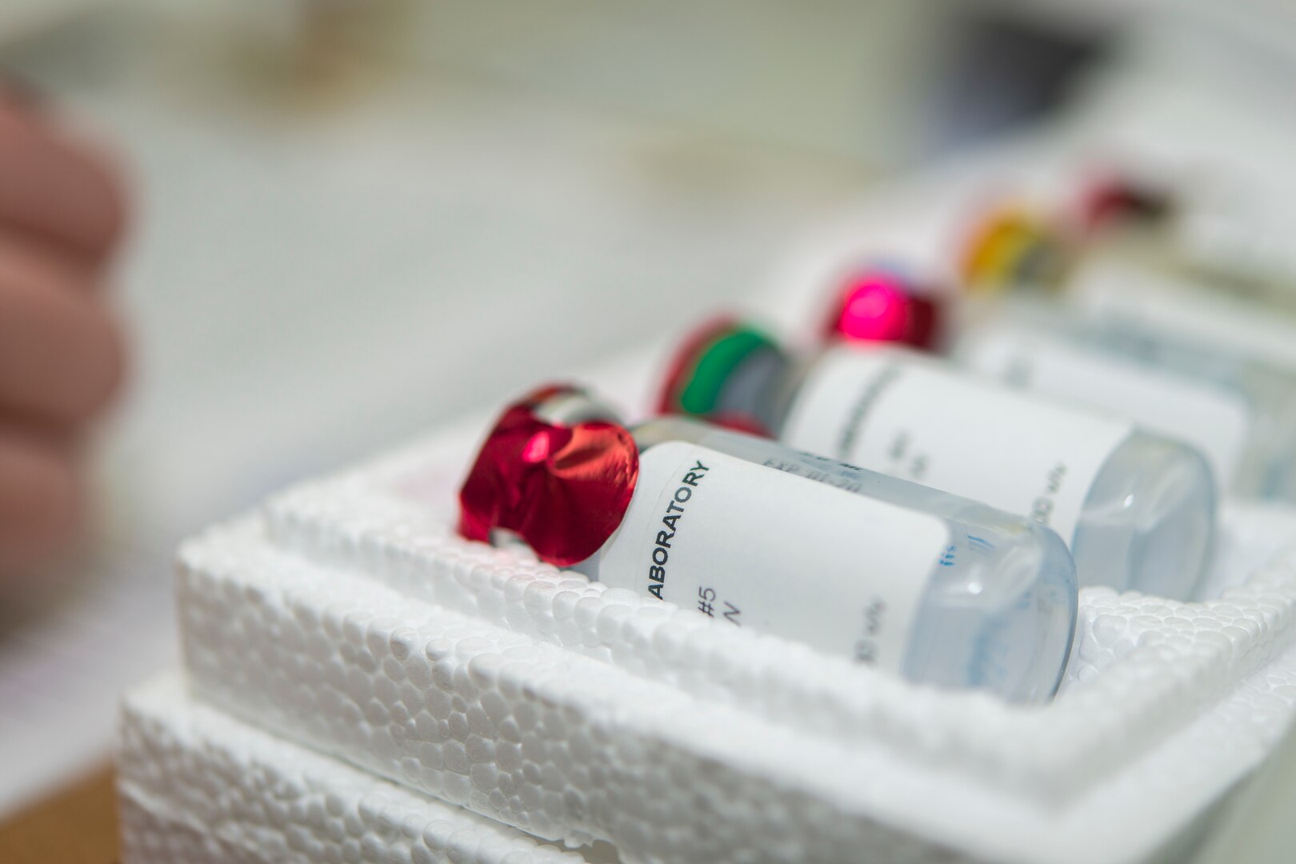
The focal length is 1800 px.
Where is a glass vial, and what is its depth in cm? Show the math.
Position in the image: (978, 450)
Endpoints: (690, 353), (1210, 527)
Size in pixels = √((1210 - 690)² + (527 - 353)²) = 548 px
Actual size ≈ 5.0 cm
Distance = focal length × actual size / size in pixels = 1800 × 5.0 / 548 = 16.4 cm
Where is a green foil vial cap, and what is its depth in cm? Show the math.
Position in the image: (722, 374)
Endpoints: (658, 410), (775, 342)
Size in pixels = √((775 - 658)² + (410 - 342)²) = 135 px
Actual size ≈ 1.4 cm
Distance = focal length × actual size / size in pixels = 1800 × 1.4 / 135 = 18.7 cm
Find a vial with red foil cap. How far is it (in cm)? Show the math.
Position in the image: (782, 543)
Endpoints: (481, 455), (1072, 631)
Size in pixels = √((1072 - 481)² + (631 - 455)²) = 617 px
Actual size ≈ 5.0 cm
Distance = focal length × actual size / size in pixels = 1800 × 5.0 / 617 = 14.6 cm
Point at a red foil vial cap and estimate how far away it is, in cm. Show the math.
Position in the image: (550, 481)
Endpoints: (459, 495), (638, 468)
Size in pixels = √((638 - 459)² + (495 - 468)²) = 181 px
Actual size ≈ 1.5 cm
Distance = focal length × actual size / size in pixels = 1800 × 1.5 / 181 = 14.9 cm
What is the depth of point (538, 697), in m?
0.142
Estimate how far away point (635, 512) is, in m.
0.149
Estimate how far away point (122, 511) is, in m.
0.262
